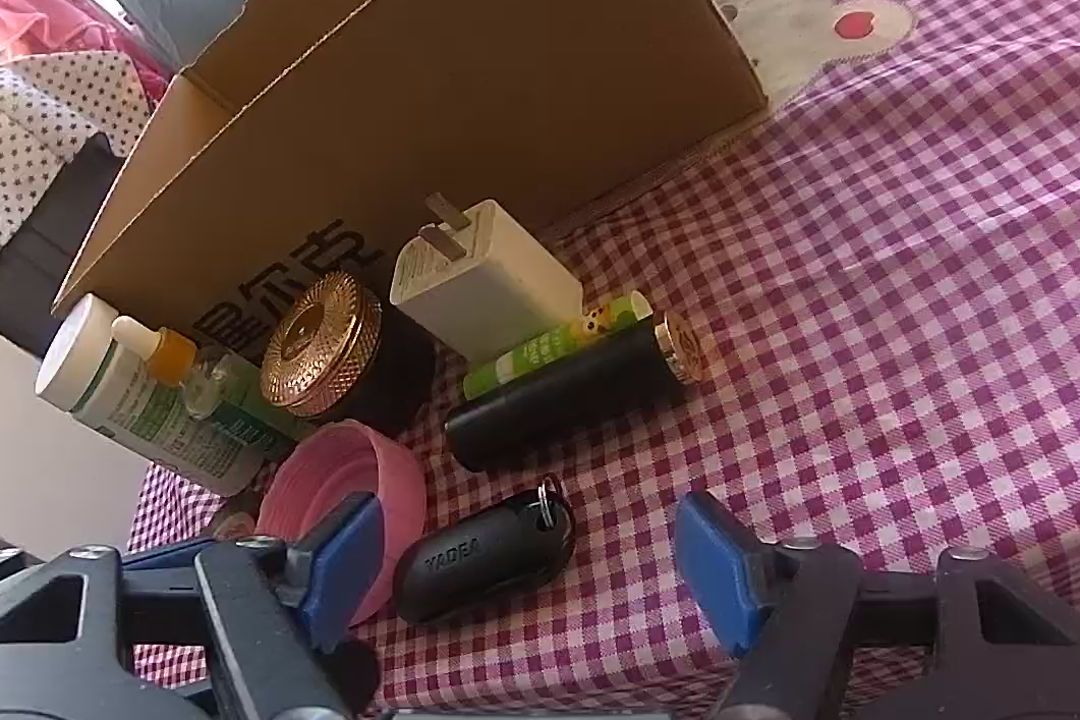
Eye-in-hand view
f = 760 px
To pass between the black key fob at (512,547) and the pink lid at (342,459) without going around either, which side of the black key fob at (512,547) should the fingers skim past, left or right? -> left
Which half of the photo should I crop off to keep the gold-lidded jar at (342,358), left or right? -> right
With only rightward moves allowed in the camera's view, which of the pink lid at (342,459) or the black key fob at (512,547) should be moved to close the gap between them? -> the pink lid
